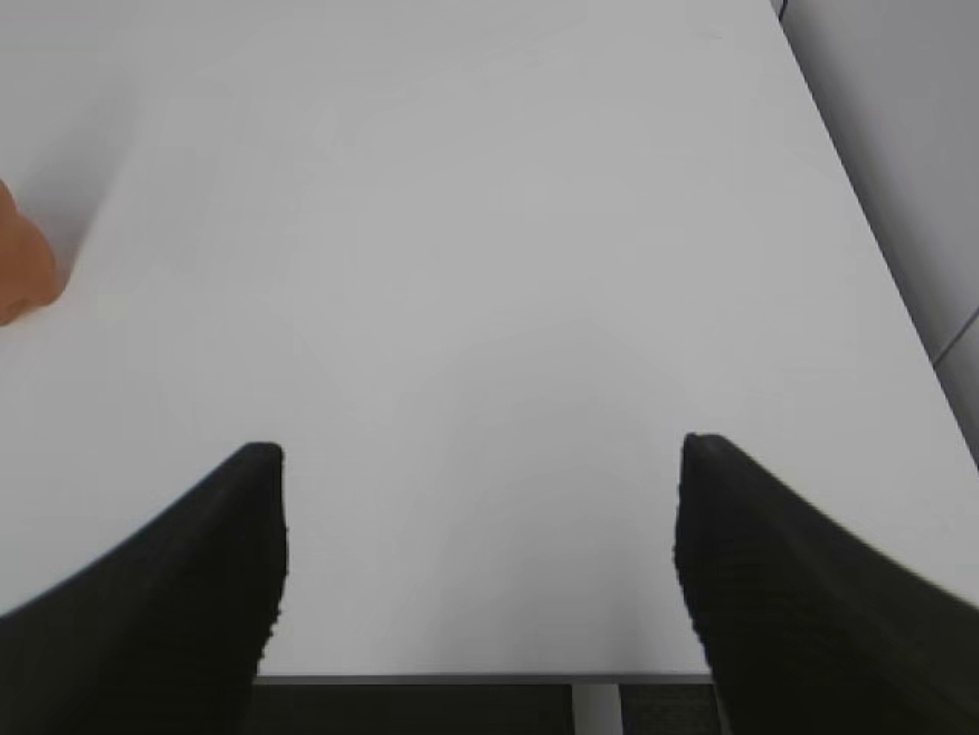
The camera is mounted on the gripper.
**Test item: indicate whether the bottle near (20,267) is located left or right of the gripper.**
Left, I think.

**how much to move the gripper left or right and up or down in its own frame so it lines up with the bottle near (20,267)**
Move 253 millimetres left and 64 millimetres down.

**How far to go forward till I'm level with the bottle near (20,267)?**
Still 308 millimetres.

